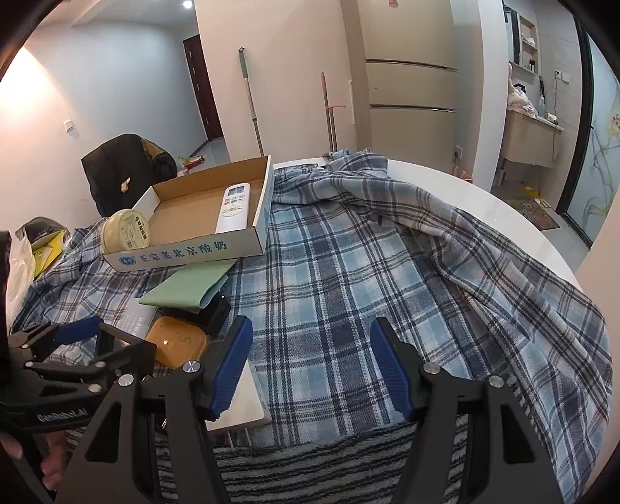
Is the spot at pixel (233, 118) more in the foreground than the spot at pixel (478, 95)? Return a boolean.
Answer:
false
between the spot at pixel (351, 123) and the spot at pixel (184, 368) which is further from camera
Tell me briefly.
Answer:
The spot at pixel (351, 123).
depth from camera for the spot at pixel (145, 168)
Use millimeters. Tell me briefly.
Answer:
Maybe 1129 mm.
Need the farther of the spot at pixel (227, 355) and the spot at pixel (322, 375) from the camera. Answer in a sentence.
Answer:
It would be the spot at pixel (322, 375).
